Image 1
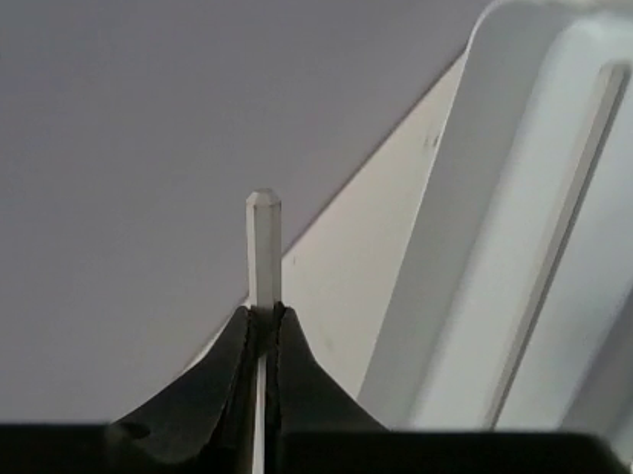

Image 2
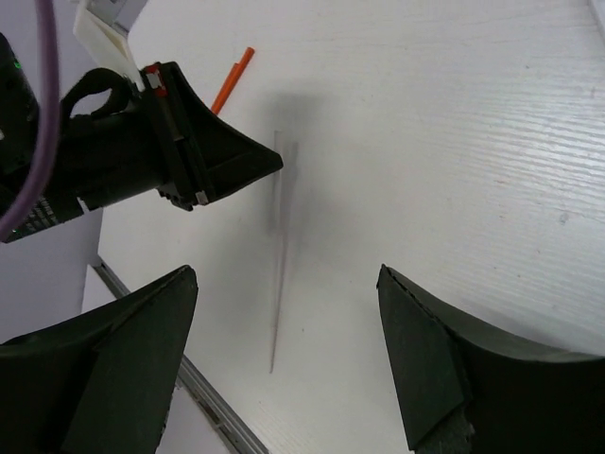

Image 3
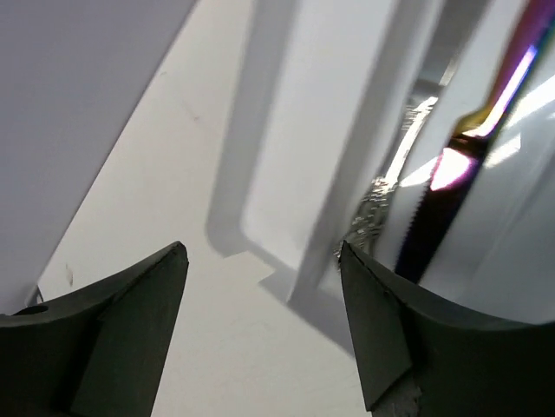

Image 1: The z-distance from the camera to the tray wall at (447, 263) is 239 mm.
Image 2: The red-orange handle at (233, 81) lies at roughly 422 mm from the camera.
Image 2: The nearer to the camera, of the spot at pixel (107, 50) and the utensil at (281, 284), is the spot at pixel (107, 50).
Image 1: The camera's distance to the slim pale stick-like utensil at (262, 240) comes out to 127 mm.
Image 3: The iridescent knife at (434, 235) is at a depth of 179 mm.
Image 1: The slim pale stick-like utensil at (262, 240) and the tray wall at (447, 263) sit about 129 mm from each other.
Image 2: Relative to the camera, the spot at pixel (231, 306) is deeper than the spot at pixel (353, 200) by 114 mm.
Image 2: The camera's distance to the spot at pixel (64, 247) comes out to 747 mm.
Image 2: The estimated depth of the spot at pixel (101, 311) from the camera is 96 mm.
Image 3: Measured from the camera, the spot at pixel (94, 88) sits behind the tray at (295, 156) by 62 mm.
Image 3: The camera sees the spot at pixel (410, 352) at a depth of 74 mm.
